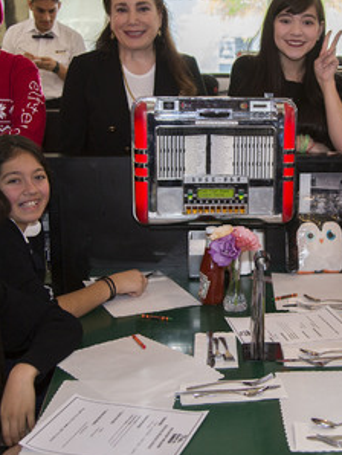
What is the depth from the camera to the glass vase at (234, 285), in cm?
219.7
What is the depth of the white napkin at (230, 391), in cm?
164.2
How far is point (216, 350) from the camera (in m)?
1.910
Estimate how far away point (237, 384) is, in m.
1.698
